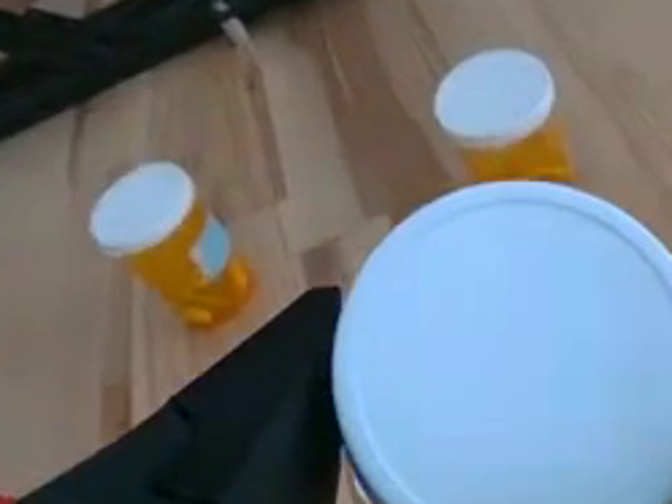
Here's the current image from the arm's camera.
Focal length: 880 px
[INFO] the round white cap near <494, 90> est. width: 4.6 cm
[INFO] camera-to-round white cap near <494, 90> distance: 32.9 cm
